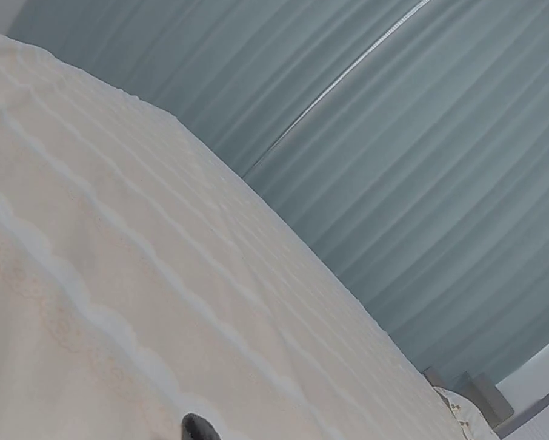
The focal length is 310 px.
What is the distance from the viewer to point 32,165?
0.168m

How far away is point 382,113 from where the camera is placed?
134.6 centimetres

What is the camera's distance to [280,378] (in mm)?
201

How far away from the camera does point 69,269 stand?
125mm

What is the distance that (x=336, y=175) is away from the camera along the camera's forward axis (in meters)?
1.375

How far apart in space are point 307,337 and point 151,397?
241 mm

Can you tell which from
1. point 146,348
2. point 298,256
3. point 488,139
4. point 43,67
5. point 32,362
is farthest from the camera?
point 488,139

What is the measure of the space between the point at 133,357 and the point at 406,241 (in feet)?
4.680

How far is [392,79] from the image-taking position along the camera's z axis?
1331 mm

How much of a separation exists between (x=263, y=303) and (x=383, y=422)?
8.14 inches

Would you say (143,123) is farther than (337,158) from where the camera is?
No

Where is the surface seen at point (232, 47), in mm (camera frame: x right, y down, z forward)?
(-156, -750, 1344)

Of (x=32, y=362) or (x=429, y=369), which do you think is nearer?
(x=32, y=362)

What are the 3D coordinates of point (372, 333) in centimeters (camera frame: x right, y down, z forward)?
(27.0, 28.7, 79.7)

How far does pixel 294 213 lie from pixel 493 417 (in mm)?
1401

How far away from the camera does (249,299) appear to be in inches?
10.58

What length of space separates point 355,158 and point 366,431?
1.229 m

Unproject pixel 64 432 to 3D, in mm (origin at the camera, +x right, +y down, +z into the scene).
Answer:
(-62, 60, 65)

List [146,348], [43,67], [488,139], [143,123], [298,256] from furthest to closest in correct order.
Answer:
[488,139] → [298,256] → [143,123] → [43,67] → [146,348]

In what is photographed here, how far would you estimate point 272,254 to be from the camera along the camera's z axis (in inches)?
19.91

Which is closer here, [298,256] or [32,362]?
[32,362]

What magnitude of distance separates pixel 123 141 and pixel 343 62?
1.208 metres

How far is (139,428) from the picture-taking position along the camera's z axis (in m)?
0.087
